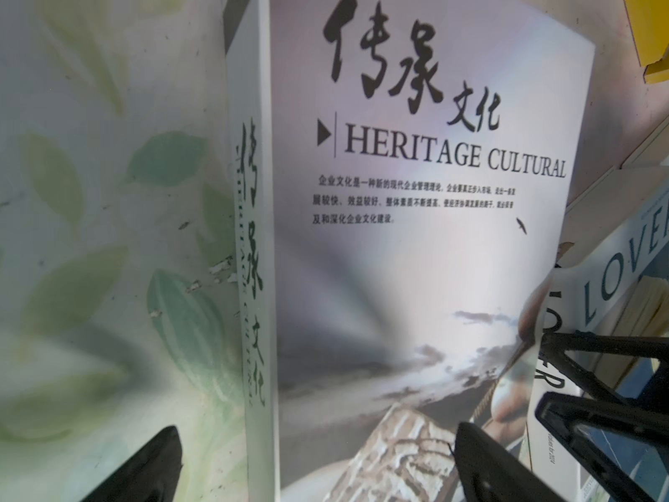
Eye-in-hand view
* **the book at column 404, row 116 camera depth:** 9.0 cm
* **left-right and up-down from the tool axis to the book at column 404, row 116:** 2.9 cm right, 9.0 cm up
